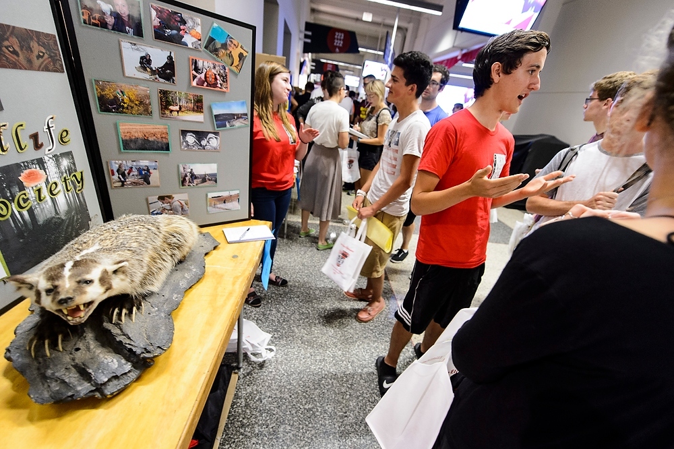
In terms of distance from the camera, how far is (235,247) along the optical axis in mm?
1209

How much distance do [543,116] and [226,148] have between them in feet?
17.6

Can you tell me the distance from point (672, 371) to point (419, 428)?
729mm

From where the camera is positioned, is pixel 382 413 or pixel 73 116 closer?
pixel 73 116

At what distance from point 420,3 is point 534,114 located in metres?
3.44

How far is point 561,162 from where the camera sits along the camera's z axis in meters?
1.41

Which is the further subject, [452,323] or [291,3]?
[291,3]

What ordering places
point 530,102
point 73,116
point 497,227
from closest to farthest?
1. point 73,116
2. point 497,227
3. point 530,102

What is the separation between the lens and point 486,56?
1.10 m

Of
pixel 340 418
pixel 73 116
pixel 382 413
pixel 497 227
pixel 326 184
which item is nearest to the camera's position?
pixel 73 116

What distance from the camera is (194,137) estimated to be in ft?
3.74

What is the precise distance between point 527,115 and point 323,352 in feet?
18.0

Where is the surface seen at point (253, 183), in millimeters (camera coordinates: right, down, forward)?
(-565, -279, 1892)

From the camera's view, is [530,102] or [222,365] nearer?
[222,365]

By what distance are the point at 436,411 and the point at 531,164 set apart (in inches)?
189

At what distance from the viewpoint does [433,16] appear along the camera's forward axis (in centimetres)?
877

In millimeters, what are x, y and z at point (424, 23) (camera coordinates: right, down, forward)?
(2996, -6905, 9648)

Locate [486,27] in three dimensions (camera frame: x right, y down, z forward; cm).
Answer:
(254, -334, 478)

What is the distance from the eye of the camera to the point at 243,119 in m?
1.23

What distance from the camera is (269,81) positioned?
1738mm

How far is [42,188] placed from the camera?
2.55 feet

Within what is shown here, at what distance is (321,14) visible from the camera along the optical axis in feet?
38.6

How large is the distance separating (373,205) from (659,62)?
1327 mm
